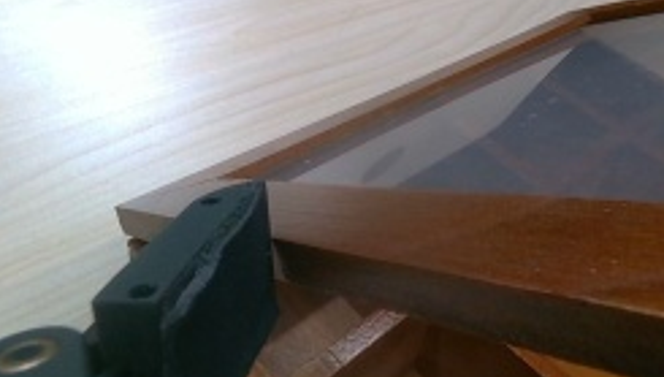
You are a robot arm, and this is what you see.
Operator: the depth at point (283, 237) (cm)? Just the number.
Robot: 11.3
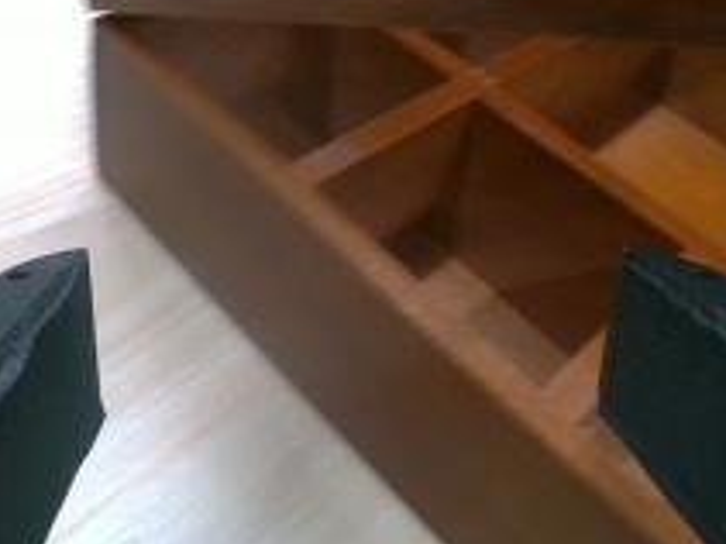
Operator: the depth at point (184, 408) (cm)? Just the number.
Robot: 16.8
